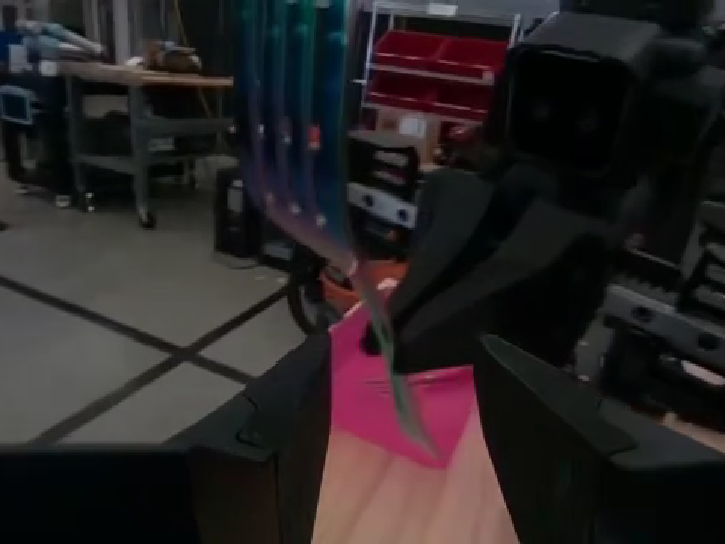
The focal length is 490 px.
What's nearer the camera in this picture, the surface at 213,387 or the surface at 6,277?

the surface at 213,387

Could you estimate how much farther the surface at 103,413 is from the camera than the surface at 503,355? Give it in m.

1.62 m

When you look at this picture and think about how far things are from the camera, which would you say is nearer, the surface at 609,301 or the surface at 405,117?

the surface at 609,301

